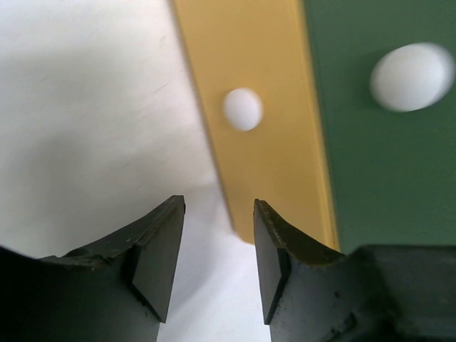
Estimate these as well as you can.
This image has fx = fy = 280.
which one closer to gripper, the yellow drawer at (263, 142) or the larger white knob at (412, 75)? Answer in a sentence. Comparing distances from the fingertips to the yellow drawer at (263, 142) and to the larger white knob at (412, 75), the shorter one belongs to the yellow drawer.
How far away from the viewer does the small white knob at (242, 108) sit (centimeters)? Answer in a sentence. From the viewpoint of this photo, the small white knob at (242, 108) is 14.1 cm away.
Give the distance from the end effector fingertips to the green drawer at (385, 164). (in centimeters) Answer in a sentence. The green drawer at (385, 164) is located 8.1 cm from the end effector's fingertips.
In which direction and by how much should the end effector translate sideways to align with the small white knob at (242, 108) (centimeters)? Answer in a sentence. The side-to-side move that centers the gripper on the small white knob at (242, 108) is 1.3 cm right.
